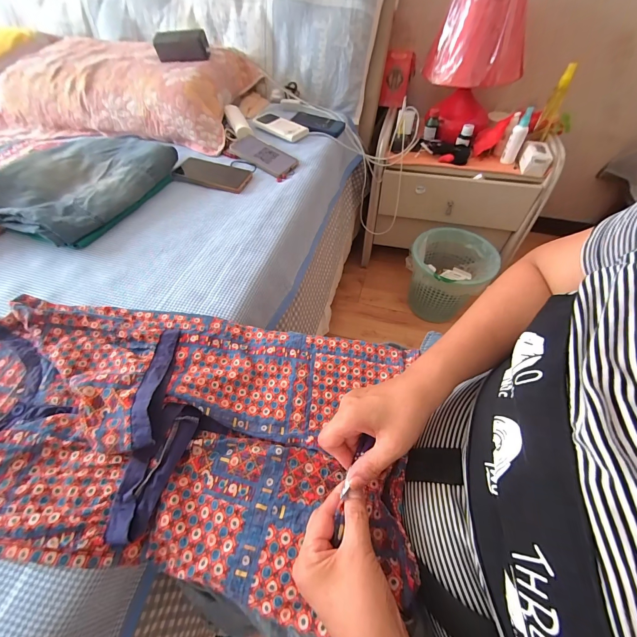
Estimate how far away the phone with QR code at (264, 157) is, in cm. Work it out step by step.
Endpoints: (233, 140), (291, 171)
Real size ≈ 15.8 cm
Size in pixels = √((291 − 233)² + (171 − 140)²) = 66 px
Focal length ≈ 300 px
Distance = focal length × real size ÷ size in pixels = 300 × 15.8 ÷ 66 = 71.8 cm
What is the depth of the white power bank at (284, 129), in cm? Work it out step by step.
Endpoints: (256, 117), (304, 137)
Real size ≈ 13.9 cm
Size in pixels = √((304 − 256)² + (137 − 117)²) = 52 px
Distance = focal length × real size ÷ size in pixels = 300 × 13.9 ÷ 52 = 80.2 cm
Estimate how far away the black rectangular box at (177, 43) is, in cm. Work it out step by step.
Endpoints: (154, 48), (208, 44)
Real size ≈ 14.0 cm
Size in pixels = √((208 − 154)² + (48 − 44)²) = 54 px
Distance = focal length × real size ÷ size in pixels = 300 × 14.0 ÷ 54 = 77.8 cm
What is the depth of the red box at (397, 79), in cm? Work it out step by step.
Endpoints: (404, 50), (394, 107)
Real size ≈ 19.6 cm
Size in pixels = √((404 − 394)² + (107 − 50)²) = 58 px
Distance = focal length × real size ÷ size in pixels = 300 × 19.6 ÷ 58 = 101.4 cm
